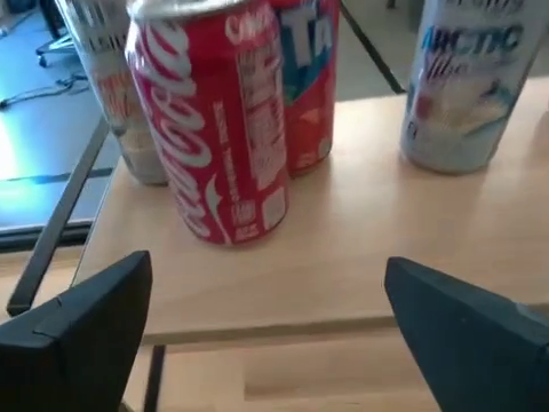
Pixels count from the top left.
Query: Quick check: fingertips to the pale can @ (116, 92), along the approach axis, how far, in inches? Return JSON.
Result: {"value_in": 4.9}
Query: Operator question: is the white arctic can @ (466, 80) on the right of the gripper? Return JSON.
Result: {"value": true}
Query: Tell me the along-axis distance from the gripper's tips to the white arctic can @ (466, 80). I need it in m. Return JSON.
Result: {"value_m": 0.104}
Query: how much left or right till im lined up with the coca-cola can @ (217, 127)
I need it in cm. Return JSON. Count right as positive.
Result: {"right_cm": -2.1}
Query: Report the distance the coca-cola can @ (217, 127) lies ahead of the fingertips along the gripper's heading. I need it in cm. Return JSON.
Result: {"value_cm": 5.9}
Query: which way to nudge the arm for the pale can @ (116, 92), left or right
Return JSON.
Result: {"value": "left"}
